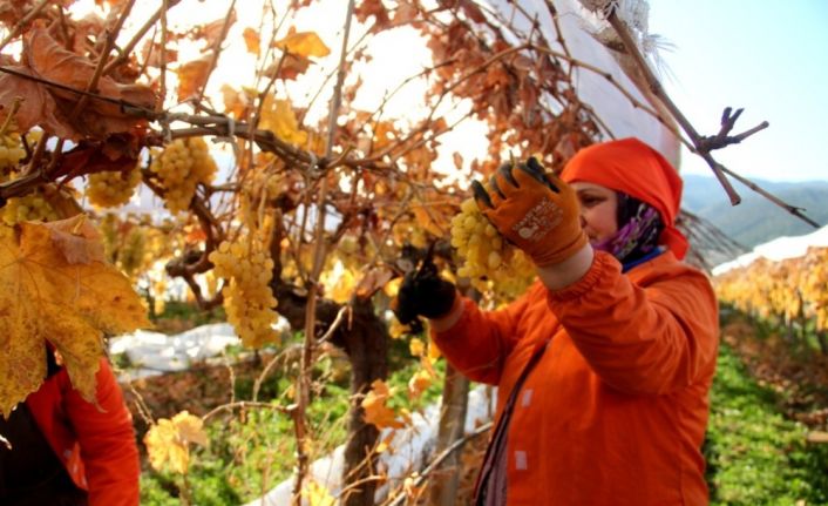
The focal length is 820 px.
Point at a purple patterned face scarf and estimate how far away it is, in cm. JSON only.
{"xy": [632, 230], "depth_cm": 181.0}
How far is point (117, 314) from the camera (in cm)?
101.8
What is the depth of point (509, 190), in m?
1.337
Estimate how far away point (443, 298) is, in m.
2.005
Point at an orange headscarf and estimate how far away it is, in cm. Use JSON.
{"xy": [635, 180], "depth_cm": 179.1}
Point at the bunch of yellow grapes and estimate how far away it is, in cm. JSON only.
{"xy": [248, 289], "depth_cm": 138.3}
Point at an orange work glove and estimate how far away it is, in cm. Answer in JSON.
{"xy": [533, 211], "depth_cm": 134.8}
